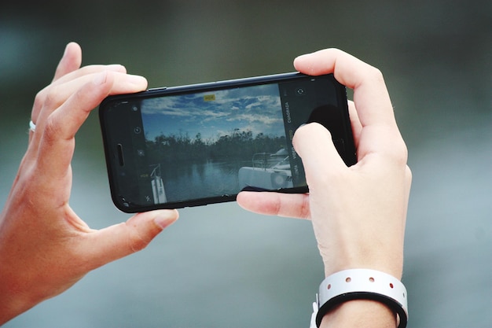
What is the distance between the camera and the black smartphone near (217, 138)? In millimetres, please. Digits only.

397

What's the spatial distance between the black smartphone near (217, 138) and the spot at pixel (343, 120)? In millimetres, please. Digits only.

70

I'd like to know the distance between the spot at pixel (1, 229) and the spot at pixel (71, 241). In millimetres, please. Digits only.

43

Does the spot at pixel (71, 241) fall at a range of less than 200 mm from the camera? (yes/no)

No.

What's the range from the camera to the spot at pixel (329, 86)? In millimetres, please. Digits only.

387

